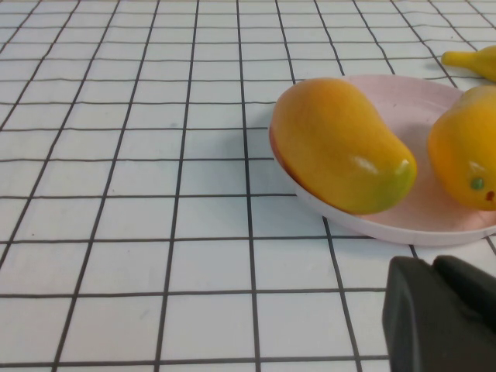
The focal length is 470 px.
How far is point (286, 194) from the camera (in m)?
0.32
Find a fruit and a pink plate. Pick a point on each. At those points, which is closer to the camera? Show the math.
Fruit: at (331, 139), depth ≈ 26.9 cm
Pink plate: at (428, 217), depth ≈ 29.8 cm
Comparison: 26.9 < 29.8
Closer to the camera: fruit
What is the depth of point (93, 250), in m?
0.28
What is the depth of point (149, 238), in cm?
28.8
